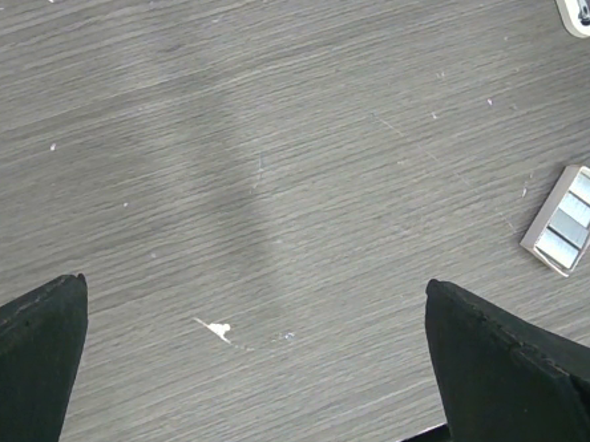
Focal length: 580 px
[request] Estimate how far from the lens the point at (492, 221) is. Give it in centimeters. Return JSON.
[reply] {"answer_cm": 33.6}
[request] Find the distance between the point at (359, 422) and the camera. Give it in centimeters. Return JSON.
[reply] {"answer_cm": 32.9}
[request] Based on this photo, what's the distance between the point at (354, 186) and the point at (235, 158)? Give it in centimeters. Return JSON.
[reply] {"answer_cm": 6.7}
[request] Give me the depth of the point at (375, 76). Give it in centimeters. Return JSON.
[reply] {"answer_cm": 31.3}
